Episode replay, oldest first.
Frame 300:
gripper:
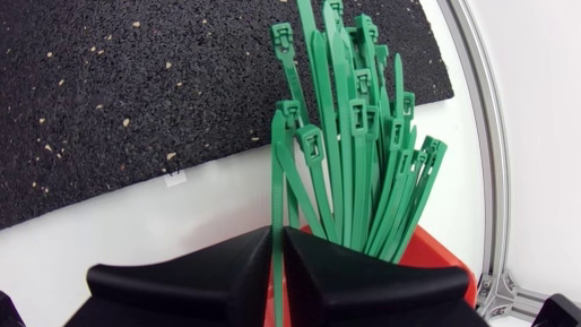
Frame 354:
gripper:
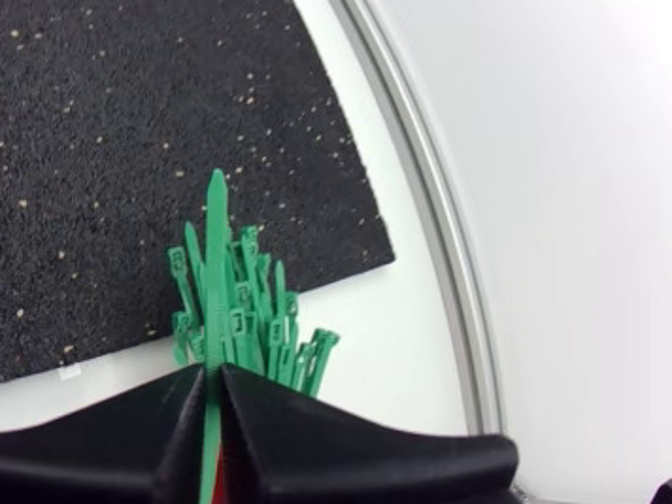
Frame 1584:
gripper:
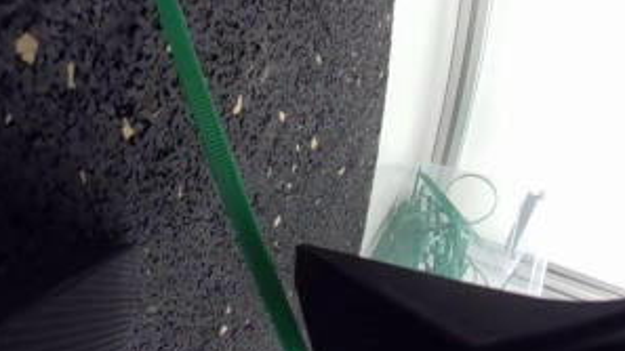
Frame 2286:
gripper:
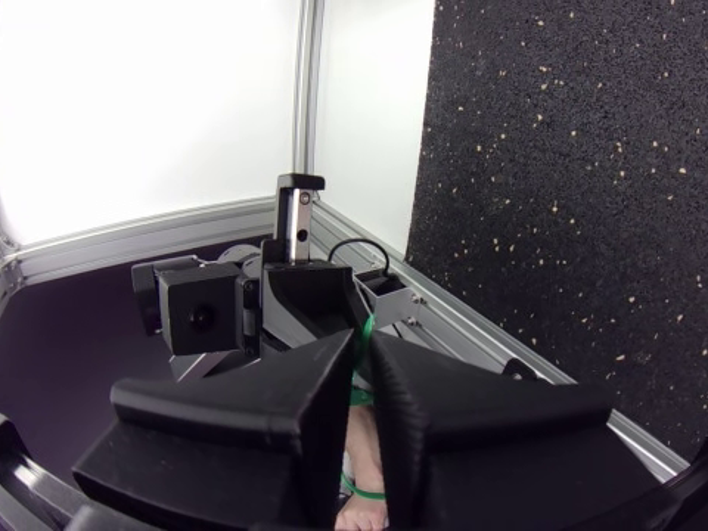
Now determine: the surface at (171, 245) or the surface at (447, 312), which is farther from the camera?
surface at (171, 245)
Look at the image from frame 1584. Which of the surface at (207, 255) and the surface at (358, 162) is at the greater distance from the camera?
surface at (358, 162)
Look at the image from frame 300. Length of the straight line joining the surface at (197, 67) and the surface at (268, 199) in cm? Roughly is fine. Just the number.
11
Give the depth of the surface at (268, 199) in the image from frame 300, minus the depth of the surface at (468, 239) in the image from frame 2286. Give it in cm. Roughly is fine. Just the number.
-20
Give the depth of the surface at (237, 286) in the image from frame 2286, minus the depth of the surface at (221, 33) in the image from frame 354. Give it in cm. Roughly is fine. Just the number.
-17
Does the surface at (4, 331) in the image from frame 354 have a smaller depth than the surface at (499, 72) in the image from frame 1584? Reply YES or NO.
YES
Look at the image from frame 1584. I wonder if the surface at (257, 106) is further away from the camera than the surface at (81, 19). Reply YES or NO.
YES
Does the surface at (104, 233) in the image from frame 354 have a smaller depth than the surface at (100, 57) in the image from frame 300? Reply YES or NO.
NO
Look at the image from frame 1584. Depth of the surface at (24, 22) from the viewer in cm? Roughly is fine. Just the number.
6
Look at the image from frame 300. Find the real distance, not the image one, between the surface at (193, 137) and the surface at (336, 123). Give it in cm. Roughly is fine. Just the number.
10
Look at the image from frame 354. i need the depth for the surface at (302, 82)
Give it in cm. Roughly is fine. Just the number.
40
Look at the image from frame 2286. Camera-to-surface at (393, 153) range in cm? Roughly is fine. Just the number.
49
